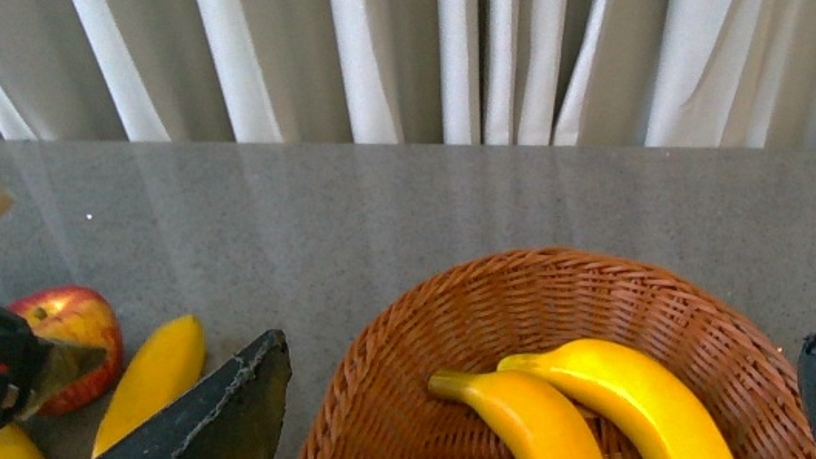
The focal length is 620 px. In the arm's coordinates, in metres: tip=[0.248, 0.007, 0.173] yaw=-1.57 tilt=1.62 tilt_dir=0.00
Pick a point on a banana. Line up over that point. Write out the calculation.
Banana: pixel (608, 376)
Going straight down, the gripper lands: below the image
Gap right in the image ≈ 0.050 m
Gap up in the image ≈ 0.173 m
Image right, in the arm's axes = (cos(yaw), sin(yaw)) = (cos(-1.57), sin(-1.57)) = (0.001, -1.000)
Image up, in the arm's axes = (-sin(yaw), cos(yaw)) = (1.000, 0.001)
Move = gap right × image right + gap up × image up = 0.050 × (0.001, -1.000) + 0.173 × (1.000, 0.001) = (0.173, -0.050) m
Goal = tip + move = (0.248, 0.007) + (0.173, -0.050) = (0.421, -0.043) m
Length of the move = √(0.173² + (-0.050)²) = 0.180 m
Lined up to begin with (within 0.02 m)? 0.180 ≥ 0.02, so no
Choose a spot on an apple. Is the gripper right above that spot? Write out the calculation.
Apple: pixel (68, 312)
Going straight down, the gripper lands: below the image
Gap right in the image ≈ -0.270 m
Gap up in the image ≈ 0.223 m
Image right, in the arm's axes = (cos(yaw), sin(yaw)) = (cos(-1.57), sin(-1.57)) = (0.001, -1.000)
Image up, in the arm's axes = (-sin(yaw), cos(yaw)) = (1.000, 0.001)
Move = gap right × image right + gap up × image up = -0.270 × (0.001, -1.000) + 0.223 × (1.000, 0.001) = (0.223, 0.270) m
Goal = tip + move = (0.248, 0.007) + (0.223, 0.270) = (0.471, 0.277) m
Length of the move = √(0.223² + 0.270²) = 0.350 m
Lined up (within 0.02 m)? 0.350 ≥ 0.02, so no
